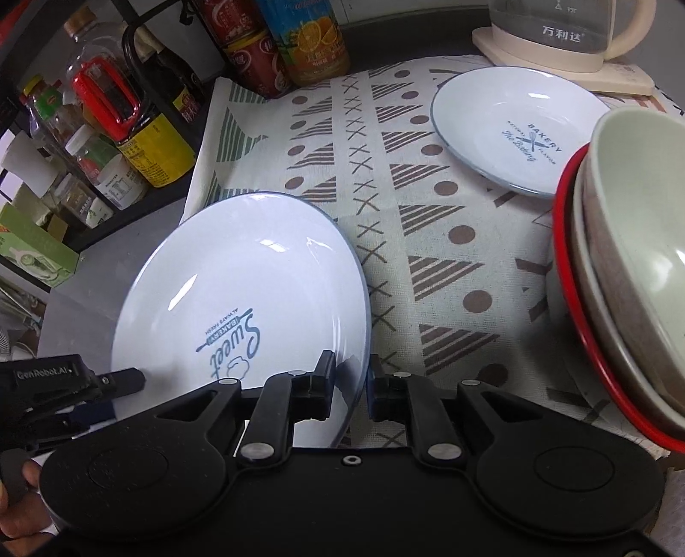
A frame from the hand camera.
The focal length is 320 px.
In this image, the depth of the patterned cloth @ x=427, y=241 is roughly 0.207 m.
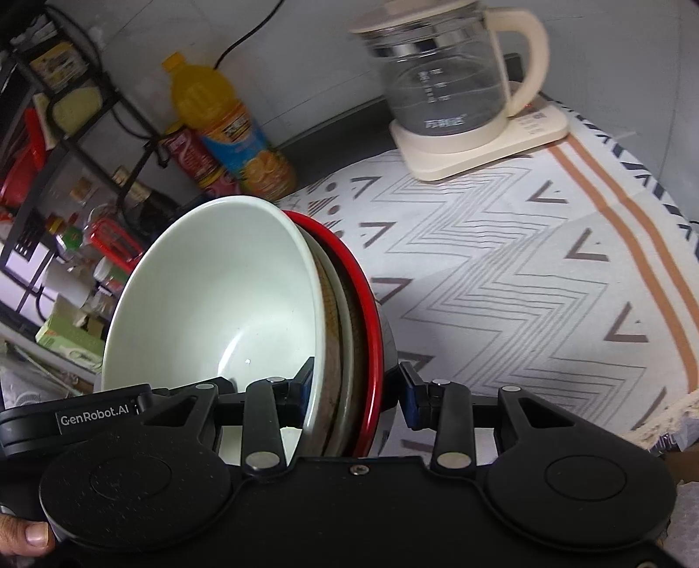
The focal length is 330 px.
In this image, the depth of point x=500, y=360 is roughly 0.241 m.
